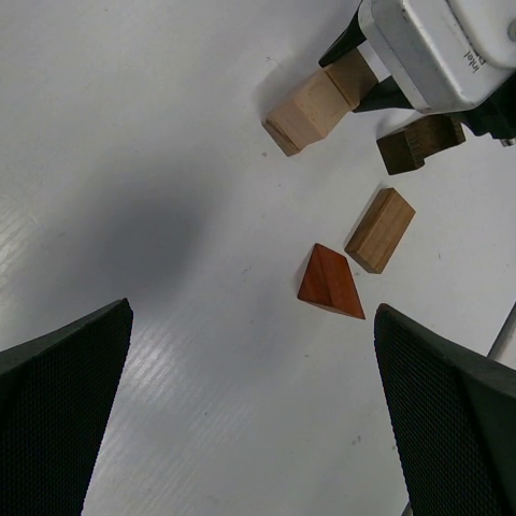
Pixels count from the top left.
### The tan bar, length end to end? Use cm. Use a full sentence.
The actual length of the tan bar is close to 6.0 centimetres.

### Check which of the reddish wedge and the dark arch is farther from the camera. Use a full sentence.
Of the reddish wedge and the dark arch, the one farther from the camera is the dark arch.

### teleop here, will the tan bar fit between the pads at 1.4 centimetres open? (Y/N)
N.

